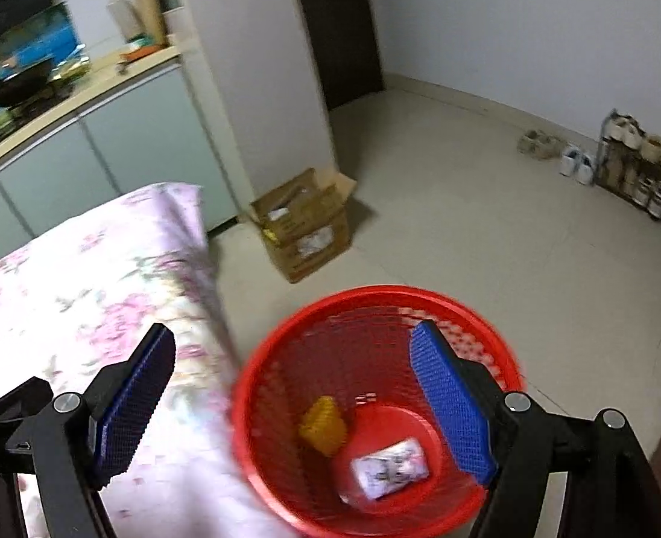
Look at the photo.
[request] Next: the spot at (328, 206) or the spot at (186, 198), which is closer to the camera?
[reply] spot at (186, 198)
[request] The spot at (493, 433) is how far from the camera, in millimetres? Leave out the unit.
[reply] 72
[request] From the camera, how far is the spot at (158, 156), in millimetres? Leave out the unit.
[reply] 1143
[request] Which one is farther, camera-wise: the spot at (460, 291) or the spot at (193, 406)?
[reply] spot at (460, 291)
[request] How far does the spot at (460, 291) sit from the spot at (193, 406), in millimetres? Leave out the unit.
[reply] 983
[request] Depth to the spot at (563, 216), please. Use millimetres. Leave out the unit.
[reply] 1203
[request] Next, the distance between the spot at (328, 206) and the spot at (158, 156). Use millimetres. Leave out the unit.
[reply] 616
